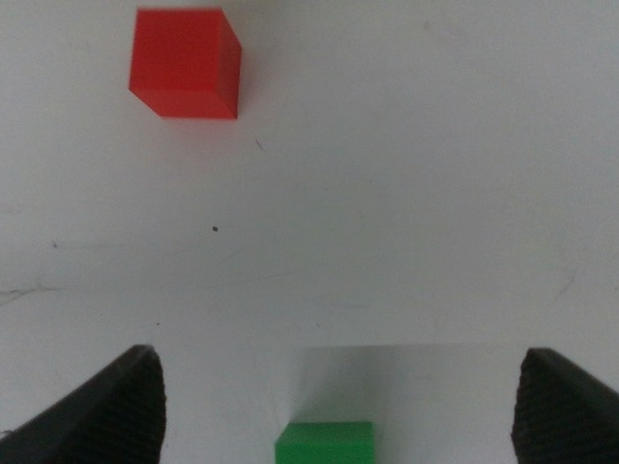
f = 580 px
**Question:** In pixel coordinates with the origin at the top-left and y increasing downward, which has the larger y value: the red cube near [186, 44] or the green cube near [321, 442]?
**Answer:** the green cube

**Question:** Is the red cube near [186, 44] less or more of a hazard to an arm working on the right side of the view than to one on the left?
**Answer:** less

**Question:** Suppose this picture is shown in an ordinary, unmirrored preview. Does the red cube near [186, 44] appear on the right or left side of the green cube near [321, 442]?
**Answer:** left

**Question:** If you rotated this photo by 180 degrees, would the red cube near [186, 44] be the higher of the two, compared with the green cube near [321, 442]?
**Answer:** no

